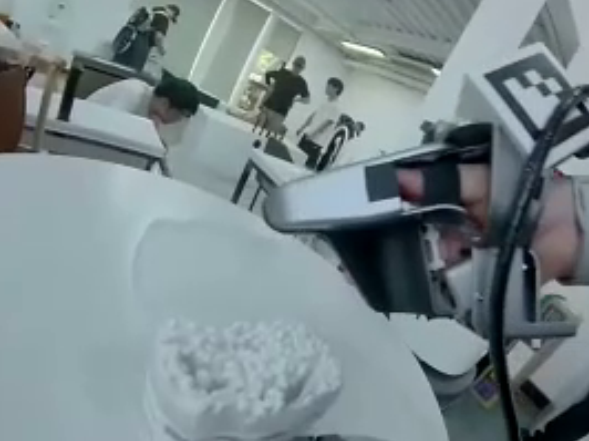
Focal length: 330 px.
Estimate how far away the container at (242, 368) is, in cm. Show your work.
Physical size ≈ 7.0 cm
Edges: (146, 385), (339, 389)
Size in the image = √((339 − 146)² + (389 − 385)²) = 193 px
Depth = focal length × physical size / size in the image = 330 × 7.0 / 193 = 12.0 cm
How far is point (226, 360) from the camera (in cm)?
11.2
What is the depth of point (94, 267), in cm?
23.1
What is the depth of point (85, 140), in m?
0.934
